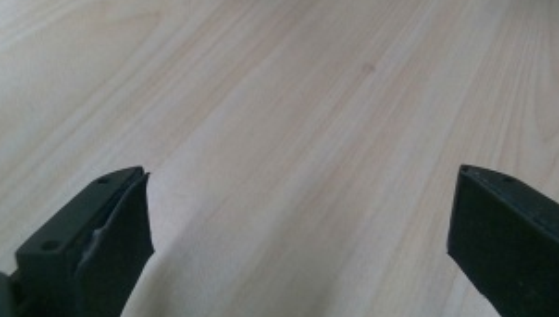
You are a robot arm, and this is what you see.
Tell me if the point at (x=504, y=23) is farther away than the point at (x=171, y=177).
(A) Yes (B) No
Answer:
A
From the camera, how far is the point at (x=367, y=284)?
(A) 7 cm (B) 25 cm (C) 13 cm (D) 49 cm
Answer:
C
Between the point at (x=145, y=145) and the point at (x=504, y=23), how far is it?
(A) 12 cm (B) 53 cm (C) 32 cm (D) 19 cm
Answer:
D
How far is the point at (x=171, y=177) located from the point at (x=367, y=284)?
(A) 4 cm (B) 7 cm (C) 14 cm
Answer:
B
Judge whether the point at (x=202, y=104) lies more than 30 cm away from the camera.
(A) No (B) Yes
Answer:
A
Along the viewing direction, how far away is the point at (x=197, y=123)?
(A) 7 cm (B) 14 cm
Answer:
B
